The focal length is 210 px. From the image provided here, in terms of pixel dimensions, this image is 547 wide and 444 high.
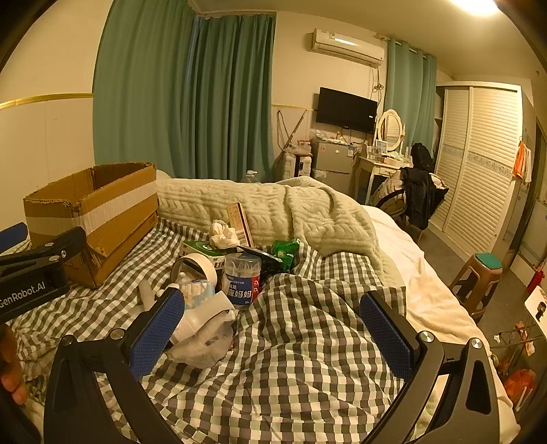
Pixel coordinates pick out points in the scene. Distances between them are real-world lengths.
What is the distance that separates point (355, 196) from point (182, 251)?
232.7 cm

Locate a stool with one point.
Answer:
(477, 279)

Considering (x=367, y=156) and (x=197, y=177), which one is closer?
(x=367, y=156)

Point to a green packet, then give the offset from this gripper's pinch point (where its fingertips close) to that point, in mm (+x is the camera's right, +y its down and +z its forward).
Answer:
(285, 250), offset (25, 8, 306)

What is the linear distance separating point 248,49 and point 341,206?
2377mm

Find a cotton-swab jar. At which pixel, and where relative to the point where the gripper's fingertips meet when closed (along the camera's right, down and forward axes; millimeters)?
[243, 279], offset (-48, 44, 195)

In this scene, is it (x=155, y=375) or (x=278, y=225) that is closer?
(x=155, y=375)

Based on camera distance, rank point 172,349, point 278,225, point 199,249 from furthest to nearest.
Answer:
point 278,225 > point 199,249 > point 172,349

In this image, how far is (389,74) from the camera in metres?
1.75

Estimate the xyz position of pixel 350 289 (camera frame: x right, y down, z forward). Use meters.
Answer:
(0.108, 0.084, 0.272)

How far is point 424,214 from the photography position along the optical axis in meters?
1.43

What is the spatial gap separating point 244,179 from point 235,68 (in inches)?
52.95

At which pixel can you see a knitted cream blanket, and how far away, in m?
(274,212), 0.499 m

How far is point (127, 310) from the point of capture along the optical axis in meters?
0.24

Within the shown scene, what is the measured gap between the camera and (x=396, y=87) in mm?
1804

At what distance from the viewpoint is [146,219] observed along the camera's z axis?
1.328 feet

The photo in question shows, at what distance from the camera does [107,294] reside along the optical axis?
0.24m

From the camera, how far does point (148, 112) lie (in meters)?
1.21

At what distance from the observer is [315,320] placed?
0.833 feet

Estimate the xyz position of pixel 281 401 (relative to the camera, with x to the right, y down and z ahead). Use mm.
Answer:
(7, 159, 146)

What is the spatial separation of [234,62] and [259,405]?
2.66 meters
